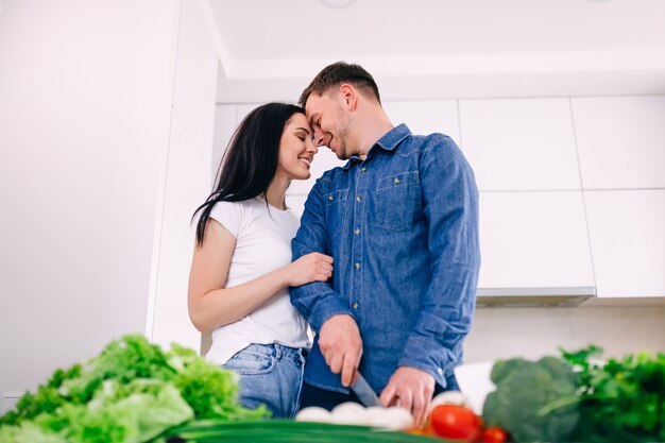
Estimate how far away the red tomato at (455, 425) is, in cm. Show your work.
Edge pixels: (428, 419), (482, 426)
Actual span: about 5.3 cm
Span in the image = sqrt((482 - 428)^2 + (426 - 419)^2) = 54 px
Focal length: about 580 px
Distance from the camera = focal length * actual span / span in the image = 580 * 5.3 / 54 = 56.9 cm
